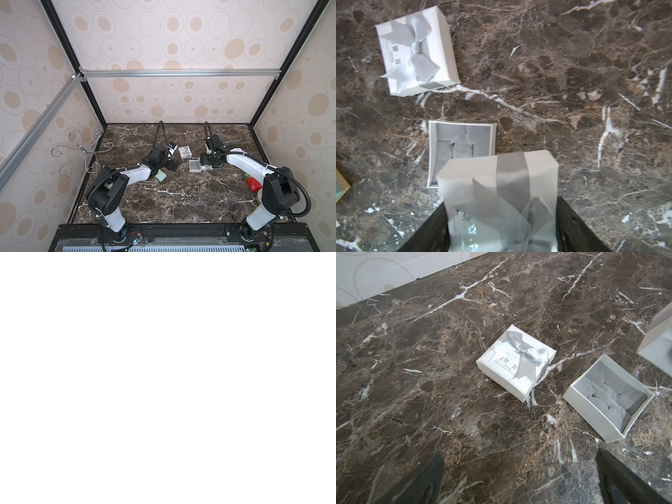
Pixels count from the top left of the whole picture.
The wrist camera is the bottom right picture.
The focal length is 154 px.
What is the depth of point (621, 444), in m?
0.184
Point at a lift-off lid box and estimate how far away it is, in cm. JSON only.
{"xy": [607, 399], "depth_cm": 18.1}
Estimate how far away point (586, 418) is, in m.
0.186
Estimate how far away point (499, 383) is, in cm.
20.2
